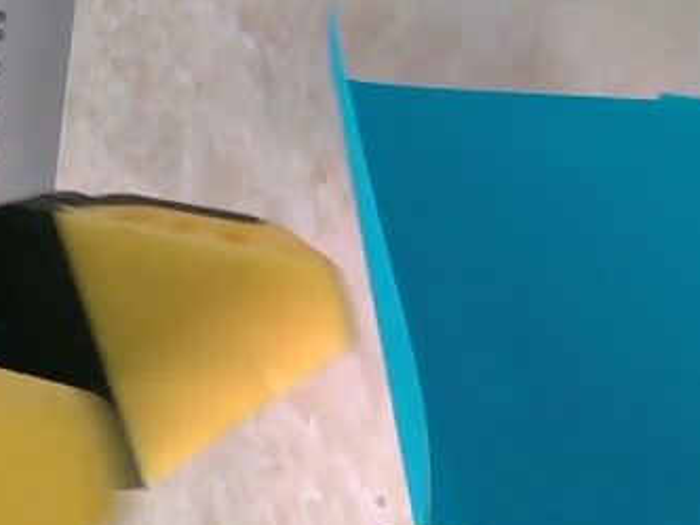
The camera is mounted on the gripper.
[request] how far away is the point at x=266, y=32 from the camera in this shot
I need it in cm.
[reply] 32.4 centimeters
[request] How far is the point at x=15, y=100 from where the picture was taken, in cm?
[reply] 60.7 centimeters
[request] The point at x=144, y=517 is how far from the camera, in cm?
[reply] 42.6 centimeters
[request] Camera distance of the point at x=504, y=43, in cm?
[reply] 20.8 centimeters
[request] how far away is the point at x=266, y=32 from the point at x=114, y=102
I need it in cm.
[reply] 19.0 centimeters
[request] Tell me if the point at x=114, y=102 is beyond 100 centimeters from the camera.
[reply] No
